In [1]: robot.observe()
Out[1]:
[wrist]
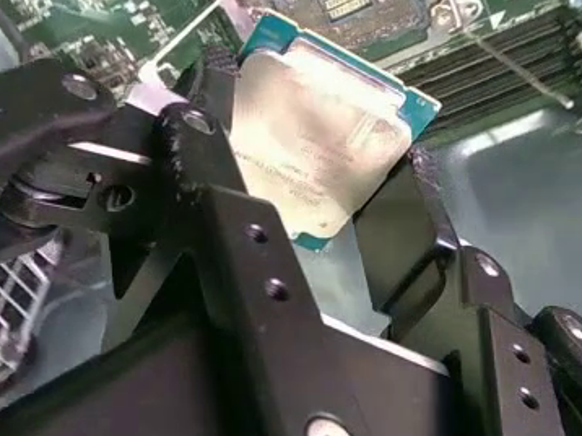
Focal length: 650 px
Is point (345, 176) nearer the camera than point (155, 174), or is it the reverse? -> Point (155, 174).
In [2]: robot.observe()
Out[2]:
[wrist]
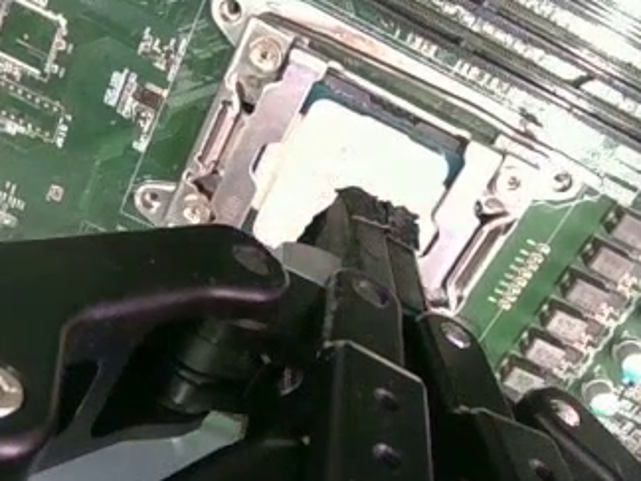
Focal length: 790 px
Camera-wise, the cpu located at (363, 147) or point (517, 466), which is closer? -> Point (517, 466).
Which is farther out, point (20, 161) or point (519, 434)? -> Point (20, 161).
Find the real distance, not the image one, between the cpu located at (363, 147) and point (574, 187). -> Roughly 5.6 cm.
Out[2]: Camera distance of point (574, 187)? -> Roughly 20.3 cm.
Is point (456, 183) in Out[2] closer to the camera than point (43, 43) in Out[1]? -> Yep.
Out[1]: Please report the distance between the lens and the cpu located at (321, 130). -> Roughly 14.2 cm.
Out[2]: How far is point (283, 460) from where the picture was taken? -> Roughly 8.4 cm.
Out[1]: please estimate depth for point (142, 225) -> Roughly 10.7 cm.
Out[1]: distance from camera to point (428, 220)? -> Roughly 13.2 cm.
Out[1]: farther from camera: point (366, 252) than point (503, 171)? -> Nope.
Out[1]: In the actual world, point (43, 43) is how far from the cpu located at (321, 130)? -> Roughly 19.2 cm.
